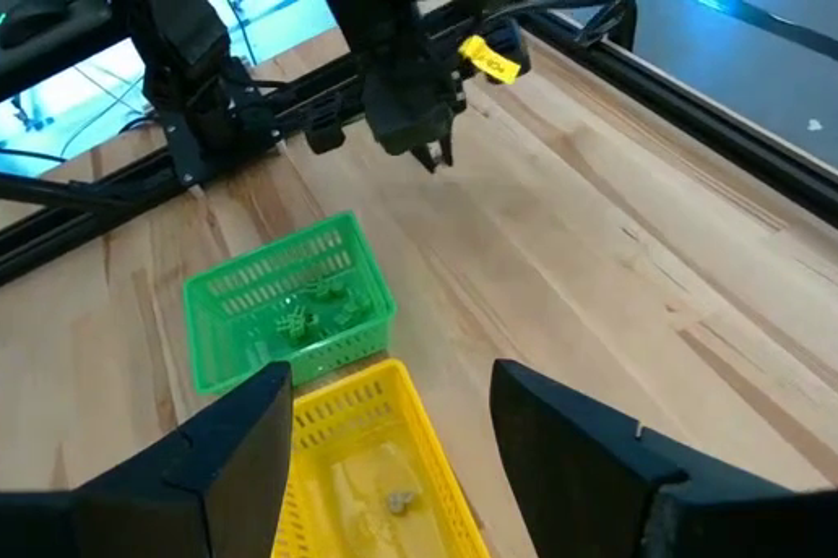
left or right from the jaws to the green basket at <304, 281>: Left
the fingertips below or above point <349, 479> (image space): Above
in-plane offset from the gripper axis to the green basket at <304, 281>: Left by 5 centimetres / down by 10 centimetres
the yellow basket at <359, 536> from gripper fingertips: 26 centimetres
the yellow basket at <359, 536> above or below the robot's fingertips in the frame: Below
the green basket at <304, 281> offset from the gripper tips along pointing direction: 33 centimetres
